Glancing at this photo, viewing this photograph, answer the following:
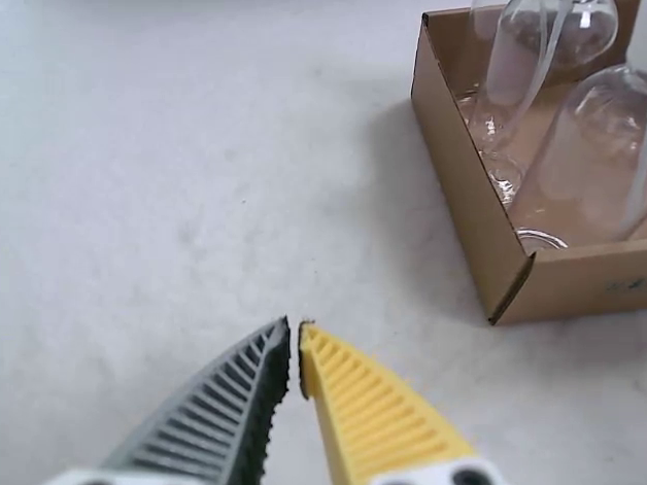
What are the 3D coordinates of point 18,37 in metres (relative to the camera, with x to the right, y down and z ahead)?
(-0.215, -0.145, 0.327)

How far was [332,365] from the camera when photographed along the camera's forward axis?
0.109 meters

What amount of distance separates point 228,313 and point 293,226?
0.053m

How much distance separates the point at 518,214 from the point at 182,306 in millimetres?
158

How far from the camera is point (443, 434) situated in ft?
0.282

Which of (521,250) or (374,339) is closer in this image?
(521,250)

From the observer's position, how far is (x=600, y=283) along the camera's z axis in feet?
0.542

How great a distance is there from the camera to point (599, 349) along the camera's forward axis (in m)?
0.185

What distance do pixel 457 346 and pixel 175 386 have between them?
0.371 feet

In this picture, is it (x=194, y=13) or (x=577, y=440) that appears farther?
(x=194, y=13)

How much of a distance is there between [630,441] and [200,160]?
230mm

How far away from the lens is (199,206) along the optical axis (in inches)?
9.23

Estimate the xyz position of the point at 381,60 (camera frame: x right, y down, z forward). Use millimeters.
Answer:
(38, -118, 301)

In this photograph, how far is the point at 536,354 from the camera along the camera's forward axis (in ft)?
0.606

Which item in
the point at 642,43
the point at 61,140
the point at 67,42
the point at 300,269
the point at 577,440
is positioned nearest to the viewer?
the point at 642,43

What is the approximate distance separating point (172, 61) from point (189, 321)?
0.193m

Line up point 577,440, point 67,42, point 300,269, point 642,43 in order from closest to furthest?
point 642,43, point 577,440, point 300,269, point 67,42

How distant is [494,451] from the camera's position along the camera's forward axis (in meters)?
0.166

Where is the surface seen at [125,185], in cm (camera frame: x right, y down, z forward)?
(-10.4, -3.0, 24.4)

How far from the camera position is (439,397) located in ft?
0.579

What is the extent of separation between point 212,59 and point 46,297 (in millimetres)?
184

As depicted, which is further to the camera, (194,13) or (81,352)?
(194,13)

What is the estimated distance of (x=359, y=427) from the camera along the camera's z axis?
89mm
